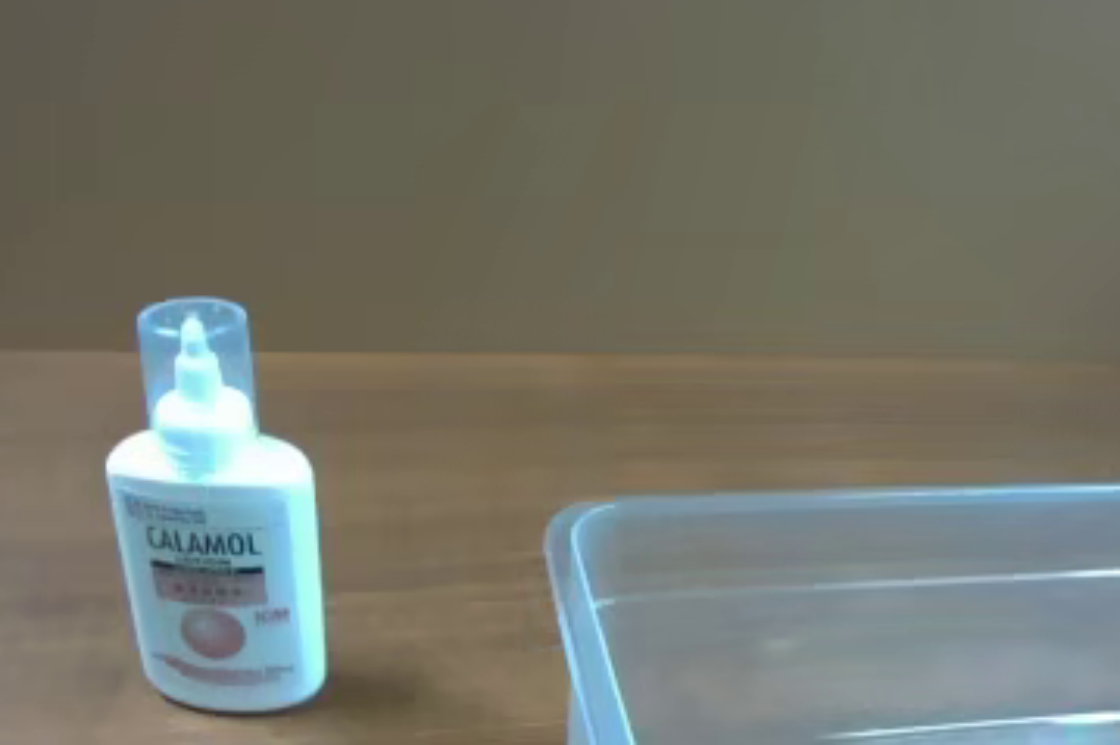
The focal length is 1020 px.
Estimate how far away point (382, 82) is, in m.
0.542
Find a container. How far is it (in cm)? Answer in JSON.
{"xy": [887, 668], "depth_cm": 34.8}
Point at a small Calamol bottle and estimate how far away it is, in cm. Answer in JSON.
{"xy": [210, 481], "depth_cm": 29.4}
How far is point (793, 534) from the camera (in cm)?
31.0
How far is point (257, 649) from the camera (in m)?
0.328
